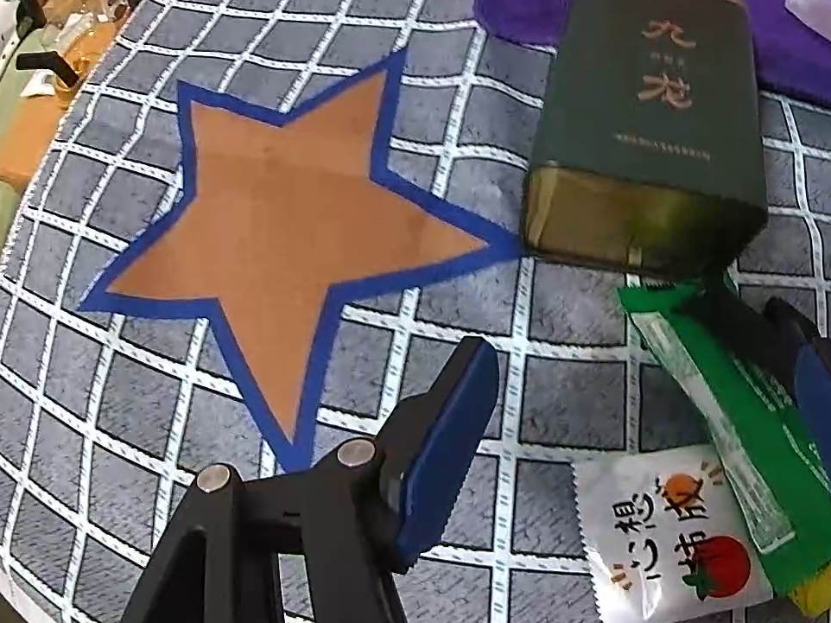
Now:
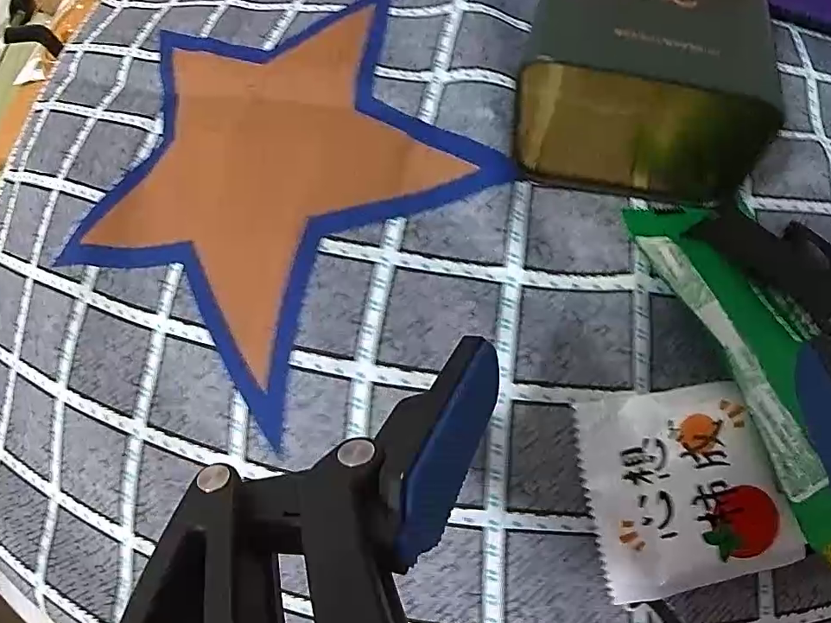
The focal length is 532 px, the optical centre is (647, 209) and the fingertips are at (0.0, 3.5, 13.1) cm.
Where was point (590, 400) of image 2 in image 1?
[587, 459]
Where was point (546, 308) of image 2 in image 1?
[548, 376]
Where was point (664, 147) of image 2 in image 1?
[658, 228]
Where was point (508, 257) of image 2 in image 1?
[514, 329]
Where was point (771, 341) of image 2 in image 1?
[748, 411]
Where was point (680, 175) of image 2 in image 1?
[671, 253]
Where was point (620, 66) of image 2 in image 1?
[620, 173]
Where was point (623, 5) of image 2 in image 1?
[623, 106]
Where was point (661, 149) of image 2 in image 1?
[655, 230]
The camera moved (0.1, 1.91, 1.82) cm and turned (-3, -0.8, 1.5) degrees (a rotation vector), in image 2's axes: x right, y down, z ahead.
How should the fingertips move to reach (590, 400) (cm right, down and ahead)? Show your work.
Match in image 1: (587, 459)
Lens distortion: too large to triangulate
Estimated depth ≈ 15.2 cm
Right of the camera ≈ -1.7 cm
Down from the camera ≈ 5.7 cm
From the fingertips = (right, down, depth) - fingertips = (-1.7, 5.7, 15.2) - (0.0, 3.5, 13.1) = (-1.7, 2.2, 2.1) cm
Between the fingers? no
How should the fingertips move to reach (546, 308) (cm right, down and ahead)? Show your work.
Match in image 1: (548, 376)
Lens distortion: too large to triangulate
Estimated depth ≈ 16.5 cm
Right of the camera = (x - centre x) · depth / focal length = (546 - 647) · 16.5 / 532 = -3.1 cm
Down from the camera = (y - centre y) · depth / focal length = (308 - 209) · 16.5 / 532 = 3.1 cm
From the fingertips = (right, down, depth) - fingertips = (-3.1, 3.1, 16.5) - (0.0, 3.5, 13.1) = (-3.1, -0.4, 3.4) cm
Between the fingers? no
